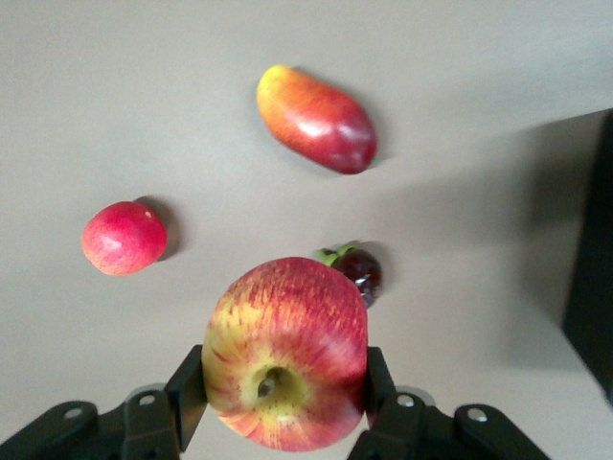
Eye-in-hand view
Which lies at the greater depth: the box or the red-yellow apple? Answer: The box
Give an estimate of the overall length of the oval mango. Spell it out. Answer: Twelve centimetres
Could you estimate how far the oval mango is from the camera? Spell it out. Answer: Thirty centimetres
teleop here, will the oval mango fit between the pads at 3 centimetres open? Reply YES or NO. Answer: NO
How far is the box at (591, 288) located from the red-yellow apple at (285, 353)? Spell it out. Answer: Thirty-three centimetres
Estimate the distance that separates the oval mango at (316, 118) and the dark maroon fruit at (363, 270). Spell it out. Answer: Fourteen centimetres
